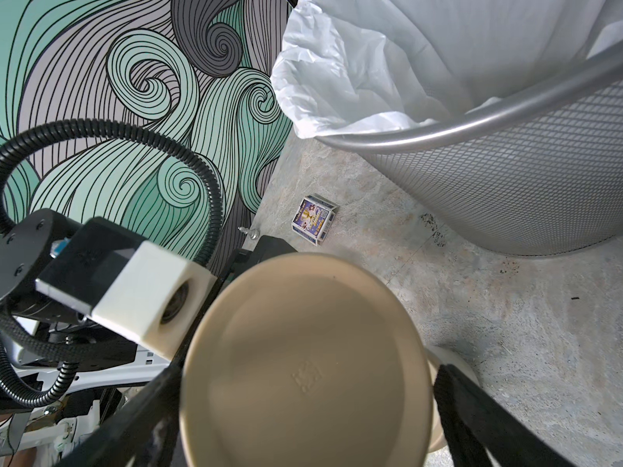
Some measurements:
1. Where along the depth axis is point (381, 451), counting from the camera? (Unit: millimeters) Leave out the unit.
81
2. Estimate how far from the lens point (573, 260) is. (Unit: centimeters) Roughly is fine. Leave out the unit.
28
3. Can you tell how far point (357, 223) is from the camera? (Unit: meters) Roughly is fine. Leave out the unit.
0.48
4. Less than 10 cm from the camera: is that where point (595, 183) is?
no
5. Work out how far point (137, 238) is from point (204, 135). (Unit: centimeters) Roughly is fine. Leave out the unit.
64
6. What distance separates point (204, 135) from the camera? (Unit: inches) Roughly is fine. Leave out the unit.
26
